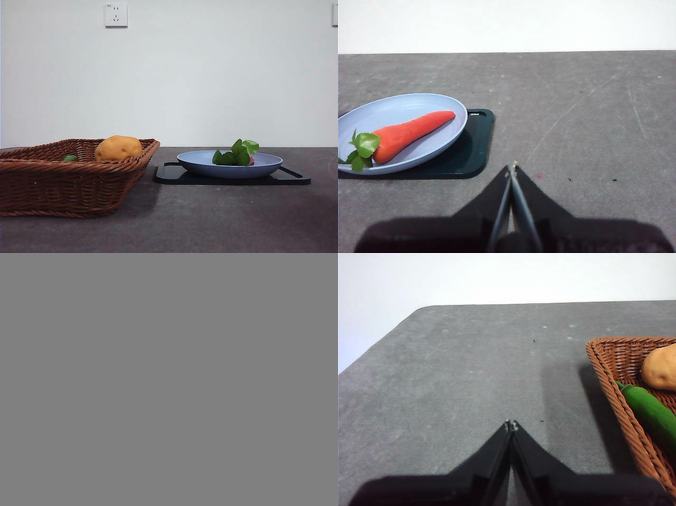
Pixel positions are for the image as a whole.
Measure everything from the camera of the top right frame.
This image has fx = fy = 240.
distance from camera to the carrot seen at (404,135)?
about 31.0cm

distance from camera to the spot at (404,205)?
about 26.3cm

distance from camera to the spot at (592,185)?
about 27.8cm

distance from camera to the spot at (613,201)?
about 25.8cm

distance from camera to the spot at (595,187)?
about 27.5cm

distance from camera to the spot at (492,197)?
about 9.3cm

Which is closer to the camera if you compare the spot at (494,84) and the spot at (652,201)?
the spot at (652,201)

how far is it the spot at (613,201) to the carrot seen at (404,135)
about 26.3cm

